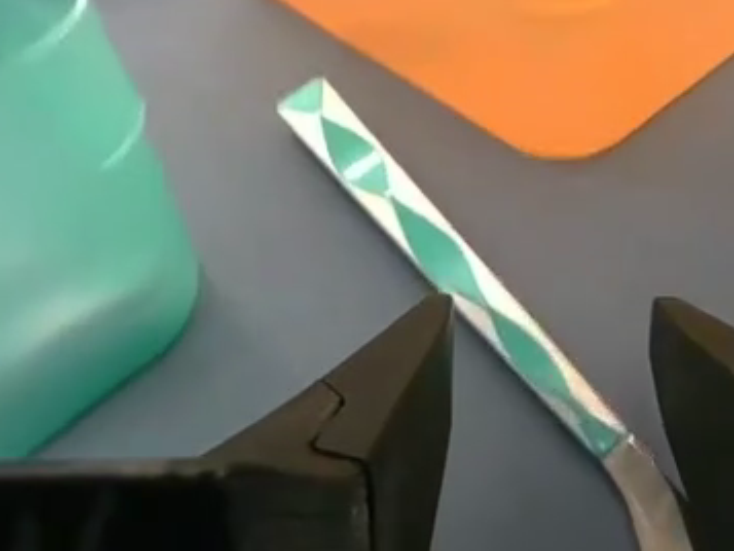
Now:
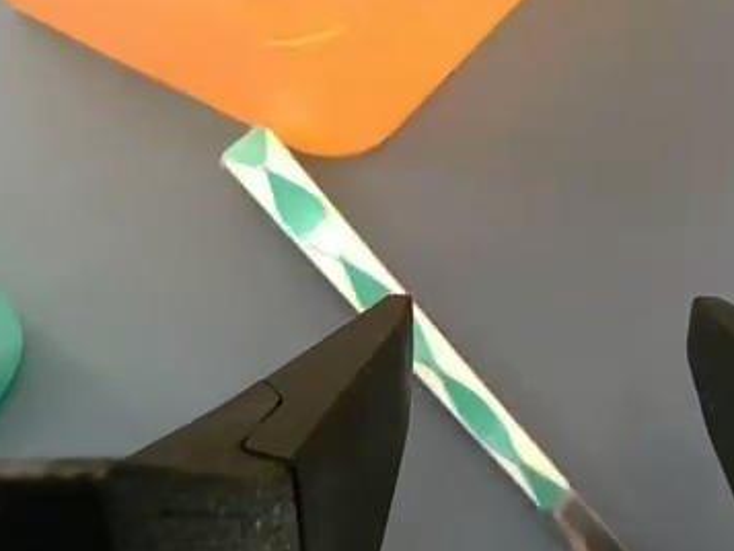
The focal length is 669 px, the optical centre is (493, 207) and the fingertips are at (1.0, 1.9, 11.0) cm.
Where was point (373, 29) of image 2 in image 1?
[640, 7]
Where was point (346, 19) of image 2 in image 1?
out of view
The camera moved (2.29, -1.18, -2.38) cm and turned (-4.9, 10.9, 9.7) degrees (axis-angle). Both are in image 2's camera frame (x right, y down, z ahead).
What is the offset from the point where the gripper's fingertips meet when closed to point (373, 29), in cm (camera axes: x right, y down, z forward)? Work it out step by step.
Same point in image 1: (640, 7)
Lens distortion: small
With the camera's turn undone = (640, 7) rotated by (4.9, -10.9, -9.7) degrees = (473, -64)
Parallax in x = 473 - 373 = 100 px
Pixels from centre = 473 - 493 = -20 px
Depth = (focal length * move right - pixels from centre * move ahead) / parallax = (669 * 2.29 - (-20) * (-2.38)) / 100 = (1532.01 - 47.6) / 100 = 1484.41 / 100 = 14.8 cm
Right of the camera = (x - centre x) * depth / focal length = (373 - 493) * 14.8 / 669 = -2.7 cm
Down from the camera = (y - centre y) * depth / focal length = (29 - 207) * 14.8 / 669 = -3.9 cm
From the fingertips = (right, down, depth) - fingertips = (-2.7, -3.9, 14.8) - (1.0, 1.9, 11.0) = (-3.7, -5.8, 3.8) cm
Between the fingers? no
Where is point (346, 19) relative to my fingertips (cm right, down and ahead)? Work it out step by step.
Same point in image 1: out of view, so can't triangulate
Depth ~ 14.8 cm
Right of the camera = (x - centre x) * depth / focal length = (346 - 493) * 14.8 / 669 = -3.3 cm
Down from the camera = (y - centre y) * depth / focal length = (19 - 207) * 14.8 / 669 = -4.2 cm
From the fingertips = (right, down, depth) - fingertips = (-3.3, -4.2, 14.8) - (1.0, 1.9, 11.0) = (-4.3, -6.1, 3.8) cm
Between the fingers? no
